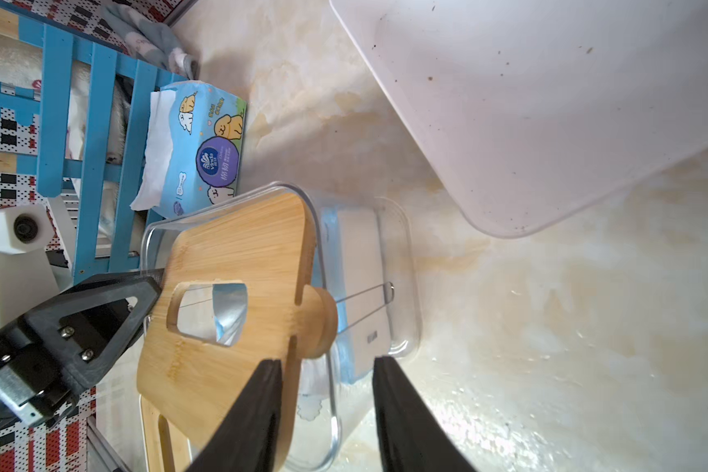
How far forward must the end effector still travel before its fingertips come level with the blue crib?
28.3 cm
What planar move lines the claw up with the blue crib, no forward motion?
24.6 cm to the left / 9.9 cm up
